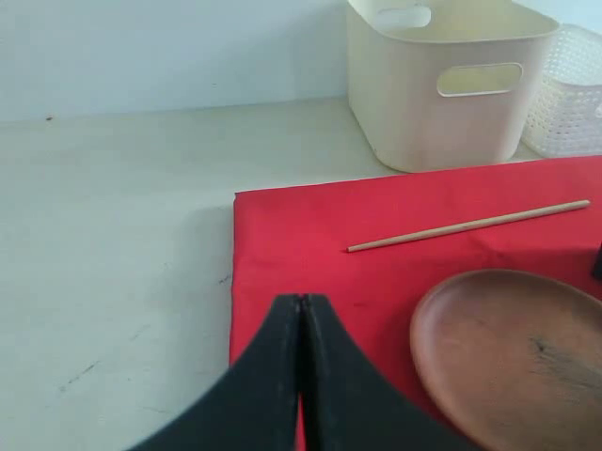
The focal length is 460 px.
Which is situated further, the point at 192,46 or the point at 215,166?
the point at 192,46

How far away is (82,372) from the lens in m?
0.297

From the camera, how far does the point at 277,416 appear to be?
2.60 inches

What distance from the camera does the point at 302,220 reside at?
403 millimetres

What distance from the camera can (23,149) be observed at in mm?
558

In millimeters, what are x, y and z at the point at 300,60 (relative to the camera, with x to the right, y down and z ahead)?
(2, -196, 630)

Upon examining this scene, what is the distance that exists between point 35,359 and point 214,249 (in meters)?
0.147

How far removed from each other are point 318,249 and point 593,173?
0.291 metres

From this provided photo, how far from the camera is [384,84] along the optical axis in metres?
0.446

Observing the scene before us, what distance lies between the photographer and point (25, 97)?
24.08 inches

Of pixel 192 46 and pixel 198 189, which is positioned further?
pixel 192 46

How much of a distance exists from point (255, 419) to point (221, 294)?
0.953 feet

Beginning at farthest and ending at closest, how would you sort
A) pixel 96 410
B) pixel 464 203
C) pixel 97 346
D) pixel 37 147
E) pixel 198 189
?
pixel 37 147, pixel 198 189, pixel 464 203, pixel 97 346, pixel 96 410

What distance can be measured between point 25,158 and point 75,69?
0.450 feet

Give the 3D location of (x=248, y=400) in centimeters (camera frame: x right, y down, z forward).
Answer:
(-0.8, 3.0, 7.0)

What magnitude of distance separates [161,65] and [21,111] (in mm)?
198

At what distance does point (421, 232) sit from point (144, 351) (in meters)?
0.232

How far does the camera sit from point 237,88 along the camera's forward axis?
2.105ft

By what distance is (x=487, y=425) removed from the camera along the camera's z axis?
9.62 inches

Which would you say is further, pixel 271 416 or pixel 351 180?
pixel 351 180

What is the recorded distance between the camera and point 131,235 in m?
0.414

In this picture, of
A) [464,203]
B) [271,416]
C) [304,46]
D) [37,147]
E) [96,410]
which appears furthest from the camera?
[304,46]

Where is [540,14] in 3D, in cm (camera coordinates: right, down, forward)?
(22.9, -18.1, 44.5)
